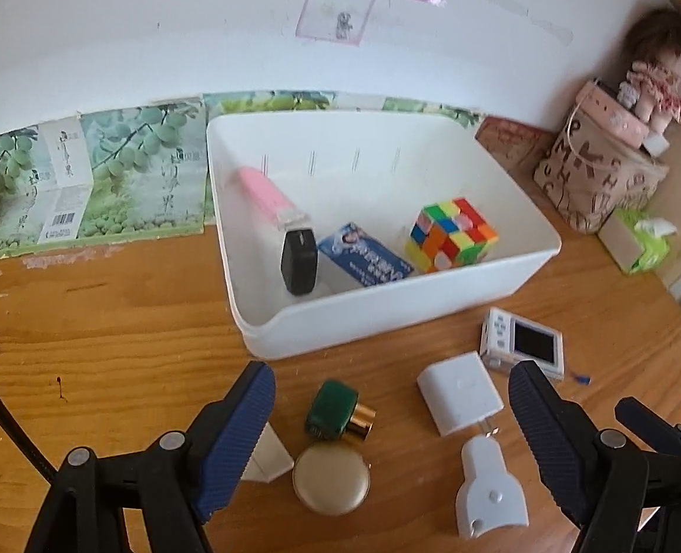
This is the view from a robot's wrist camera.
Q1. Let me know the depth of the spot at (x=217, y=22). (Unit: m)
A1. 0.28 metres.

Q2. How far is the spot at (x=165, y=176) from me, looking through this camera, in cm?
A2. 39 centimetres.

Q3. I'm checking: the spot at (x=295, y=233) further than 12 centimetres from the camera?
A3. Yes.

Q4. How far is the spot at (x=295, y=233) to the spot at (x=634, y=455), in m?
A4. 0.27 metres.

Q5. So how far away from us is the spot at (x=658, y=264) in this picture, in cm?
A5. 47 centimetres.

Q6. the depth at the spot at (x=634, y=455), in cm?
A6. 5 centimetres.

